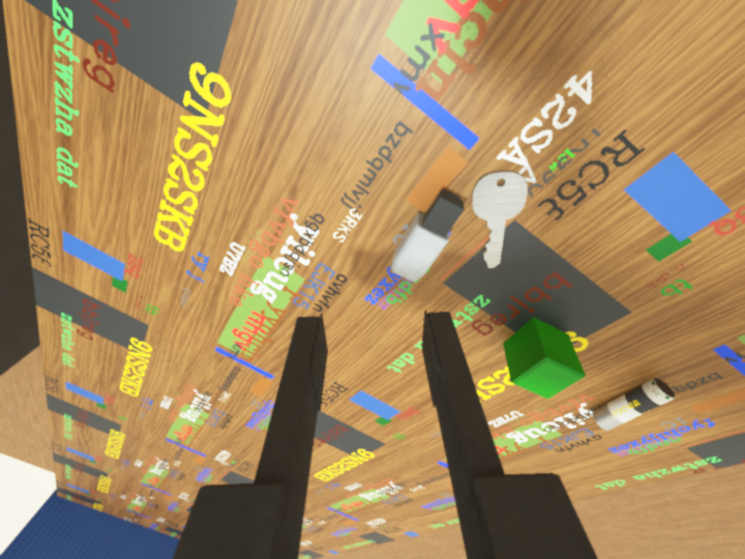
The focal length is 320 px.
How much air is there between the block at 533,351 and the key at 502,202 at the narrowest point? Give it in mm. 46
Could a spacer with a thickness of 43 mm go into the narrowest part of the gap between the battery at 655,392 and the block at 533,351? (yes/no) yes
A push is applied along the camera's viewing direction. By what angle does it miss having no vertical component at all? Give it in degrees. 51
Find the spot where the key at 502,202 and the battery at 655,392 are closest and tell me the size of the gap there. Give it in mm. 137
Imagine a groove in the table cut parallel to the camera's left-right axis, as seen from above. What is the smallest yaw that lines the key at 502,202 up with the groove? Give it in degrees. 83
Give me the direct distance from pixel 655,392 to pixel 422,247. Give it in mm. 183
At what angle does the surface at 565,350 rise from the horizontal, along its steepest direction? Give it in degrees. 90
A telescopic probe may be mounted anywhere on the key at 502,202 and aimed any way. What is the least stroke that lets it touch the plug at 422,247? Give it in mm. 6
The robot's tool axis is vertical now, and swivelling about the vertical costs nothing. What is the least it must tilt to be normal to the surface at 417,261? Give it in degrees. 0
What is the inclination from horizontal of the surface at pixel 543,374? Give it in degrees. 0
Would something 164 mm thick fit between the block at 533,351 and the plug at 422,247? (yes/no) no
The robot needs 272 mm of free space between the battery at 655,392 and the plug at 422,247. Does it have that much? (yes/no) no
